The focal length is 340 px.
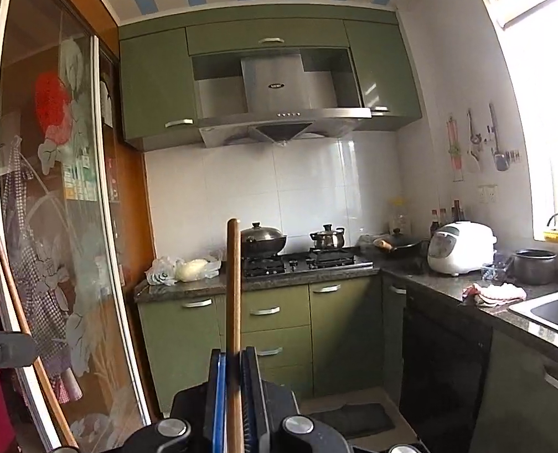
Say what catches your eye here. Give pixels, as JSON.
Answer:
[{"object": "chopstick", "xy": [233, 383]}]

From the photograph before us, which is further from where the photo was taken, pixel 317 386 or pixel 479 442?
pixel 317 386

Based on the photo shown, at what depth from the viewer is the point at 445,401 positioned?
1071 mm

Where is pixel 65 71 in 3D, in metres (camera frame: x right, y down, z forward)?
(-0.793, -0.653, 1.047)

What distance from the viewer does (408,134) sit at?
6.977 feet

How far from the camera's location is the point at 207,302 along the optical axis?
1.61 metres

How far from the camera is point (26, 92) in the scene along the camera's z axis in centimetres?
77.3

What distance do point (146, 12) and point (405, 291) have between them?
204.5 centimetres

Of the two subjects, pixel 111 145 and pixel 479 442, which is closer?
pixel 479 442

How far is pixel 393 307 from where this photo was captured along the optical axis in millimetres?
1578

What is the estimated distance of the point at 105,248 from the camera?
136.1 centimetres

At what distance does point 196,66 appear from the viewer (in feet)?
6.09

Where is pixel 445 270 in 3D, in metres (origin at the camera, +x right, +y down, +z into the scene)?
(0.727, 0.162, 1.350)

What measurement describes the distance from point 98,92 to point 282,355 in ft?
5.33

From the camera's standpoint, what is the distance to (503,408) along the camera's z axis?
0.74 metres

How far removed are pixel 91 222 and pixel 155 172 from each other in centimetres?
92.5

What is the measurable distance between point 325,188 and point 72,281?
1.66 meters
